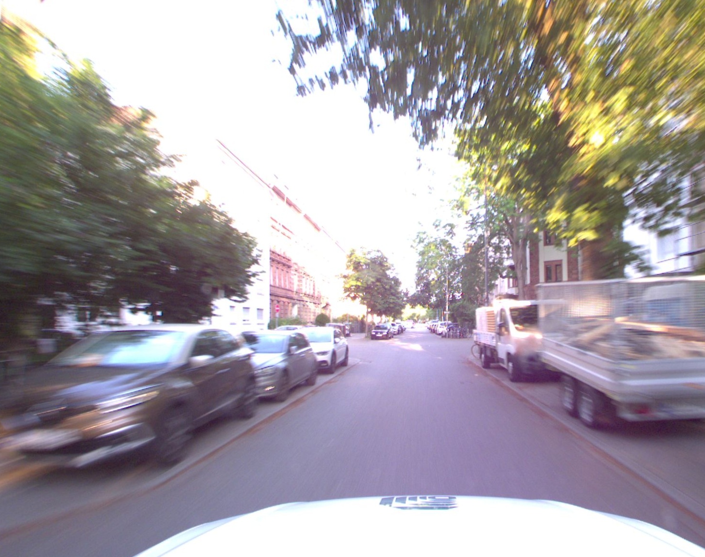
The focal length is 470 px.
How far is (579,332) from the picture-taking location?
21.8 ft

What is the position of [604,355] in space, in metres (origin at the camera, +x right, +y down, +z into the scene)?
(3.22, 0.96, 5.53)

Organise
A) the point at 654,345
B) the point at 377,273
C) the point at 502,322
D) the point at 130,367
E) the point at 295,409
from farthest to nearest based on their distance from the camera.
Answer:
the point at 377,273
the point at 502,322
the point at 295,409
the point at 654,345
the point at 130,367

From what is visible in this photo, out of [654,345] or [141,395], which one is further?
[654,345]

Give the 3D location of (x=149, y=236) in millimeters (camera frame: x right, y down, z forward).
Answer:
(-5193, -1034, 13199)

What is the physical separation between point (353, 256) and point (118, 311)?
34.2 metres

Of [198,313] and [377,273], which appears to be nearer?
[198,313]

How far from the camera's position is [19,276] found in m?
9.49

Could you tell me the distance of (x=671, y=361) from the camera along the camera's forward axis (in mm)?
5107

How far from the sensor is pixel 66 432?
463 centimetres

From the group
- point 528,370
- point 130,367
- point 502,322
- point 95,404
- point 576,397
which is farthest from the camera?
point 502,322

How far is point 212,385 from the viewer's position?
646 centimetres

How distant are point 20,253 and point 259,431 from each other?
547cm

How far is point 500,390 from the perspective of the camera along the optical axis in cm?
1010

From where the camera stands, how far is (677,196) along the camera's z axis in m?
10.1

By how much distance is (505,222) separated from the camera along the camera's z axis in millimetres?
43212

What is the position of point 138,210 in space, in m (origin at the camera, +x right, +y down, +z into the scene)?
(-4.76, -1.47, 11.58)

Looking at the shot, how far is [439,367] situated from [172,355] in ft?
36.3

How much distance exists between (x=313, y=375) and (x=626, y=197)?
8.56m

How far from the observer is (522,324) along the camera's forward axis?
12.8 meters

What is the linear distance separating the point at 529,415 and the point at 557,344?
4.15 feet

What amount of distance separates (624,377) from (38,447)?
245 inches

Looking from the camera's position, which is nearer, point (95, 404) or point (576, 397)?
point (95, 404)
